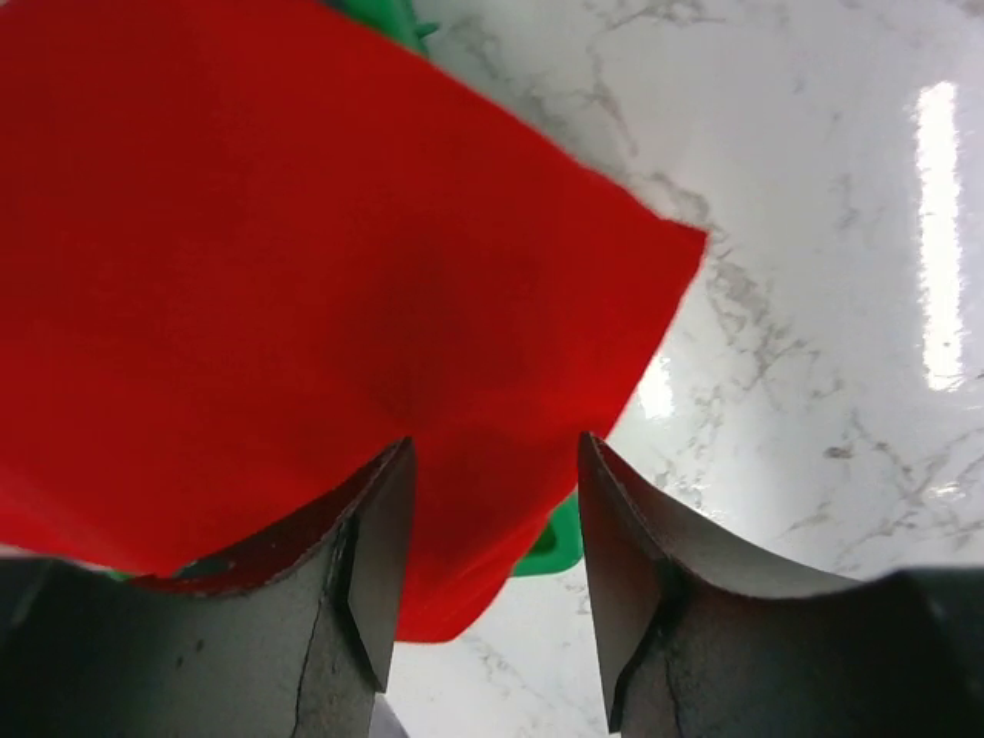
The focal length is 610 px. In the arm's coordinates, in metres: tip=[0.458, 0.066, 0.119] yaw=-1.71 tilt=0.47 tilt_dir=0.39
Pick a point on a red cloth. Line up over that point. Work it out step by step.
Red cloth: pixel (288, 254)
Spot straight below the gripper: (514, 401)
Offset right in the image ≈ -0.056 m
Offset up in the image ≈ 0.042 m
Image right, in the arm's axes = (cos(yaw), sin(yaw)) = (cos(-1.71), sin(-1.71)) = (-0.139, -0.990)
Image up, in the arm's axes = (-sin(yaw), cos(yaw)) = (0.990, -0.139)
Move = offset right · image right + offset up · image up = -0.056 · (-0.139, -0.990) + 0.042 · (0.990, -0.139) = (0.049, 0.050) m
Goal = tip + move = (0.458, 0.066) + (0.049, 0.050) = (0.507, 0.116) m
Length of the move = √(0.049² + 0.050²) = 0.070 m
Lined up to begin with (within 0.02 m)? 0.070 ≥ 0.02, so no
